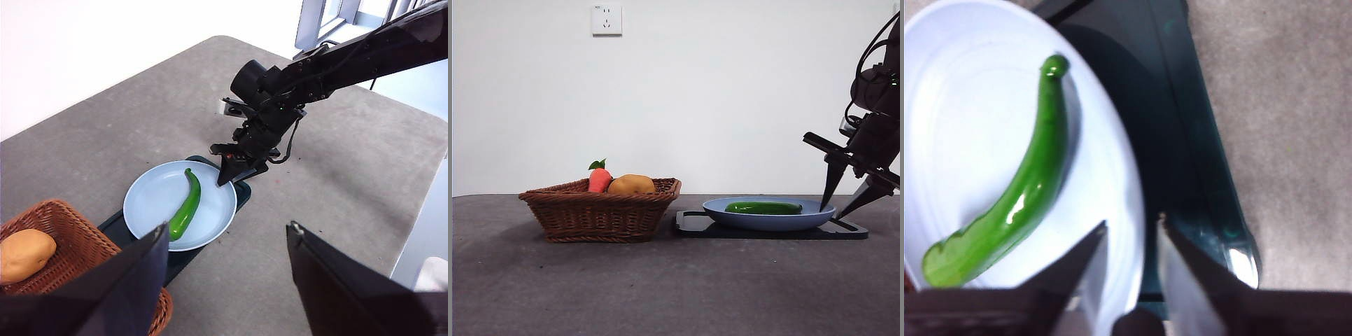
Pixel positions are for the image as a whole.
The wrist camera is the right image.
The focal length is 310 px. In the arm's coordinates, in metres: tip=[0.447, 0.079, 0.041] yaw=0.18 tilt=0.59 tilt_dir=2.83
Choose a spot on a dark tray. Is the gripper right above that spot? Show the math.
Dark tray: at (1184, 139)
Spot straight below the gripper: (1133, 228)
Error right in the image ~ 0.016 m
Error up in the image ~ 0.038 m
Image right, in the arm's axes = (cos(yaw), sin(yaw)) = (cos(0.18), sin(0.18)) = (0.984, 0.179)
Image up, in the arm's axes = (-sin(yaw), cos(yaw)) = (-0.179, 0.984)
Move = error right * image right + error up * image up = 0.016 * (0.984, 0.179) + 0.038 * (-0.179, 0.984) = (0.009, 0.040) m
New position = tip + move = (0.447, 0.079) + (0.009, 0.040) = (0.456, 0.119) m
Distance to move = sqrt(0.009**2 + 0.040**2) = 0.041 m
Lined up (within 0.02 m)? 0.041 >= 0.02, so no
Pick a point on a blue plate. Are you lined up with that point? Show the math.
Blue plate: at (960, 105)
Spot straight below the gripper: (1133, 228)
Error right in the image ~ -0.120 m
Error up in the image ~ 0.055 m
Image right, in the arm's axes = (cos(yaw), sin(yaw)) = (cos(0.18), sin(0.18)) = (0.984, 0.179)
Image up, in the arm's axes = (-sin(yaw), cos(yaw)) = (-0.179, 0.984)
Move = error right * image right + error up * image up = -0.120 * (0.984, 0.179) + 0.055 * (-0.179, 0.984) = (-0.128, 0.033) m
New position = tip + move = (0.447, 0.079) + (-0.128, 0.033) = (0.319, 0.112) m
Distance to move = sqrt((-0.128)**2 + 0.033**2) = 0.132 m
Lined up (within 0.02 m)? 0.132 >= 0.02, so no
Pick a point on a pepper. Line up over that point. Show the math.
Pepper: at (1019, 196)
Spot straight below the gripper: (1133, 228)
Error right in the image ~ -0.054 m
Error up in the image ~ 0.010 m
Image right, in the arm's axes = (cos(yaw), sin(yaw)) = (cos(0.18), sin(0.18)) = (0.984, 0.179)
Image up, in the arm's axes = (-sin(yaw), cos(yaw)) = (-0.179, 0.984)
Move = error right * image right + error up * image up = -0.054 * (0.984, 0.179) + 0.010 * (-0.179, 0.984) = (-0.055, 0.000) m
New position = tip + move = (0.447, 0.079) + (-0.055, 0.000) = (0.392, 0.079) m
Distance to move = sqrt((-0.055)**2 + 0.000**2) = 0.055 m
Lined up already (within 0.02 m)? 0.055 >= 0.02, so no
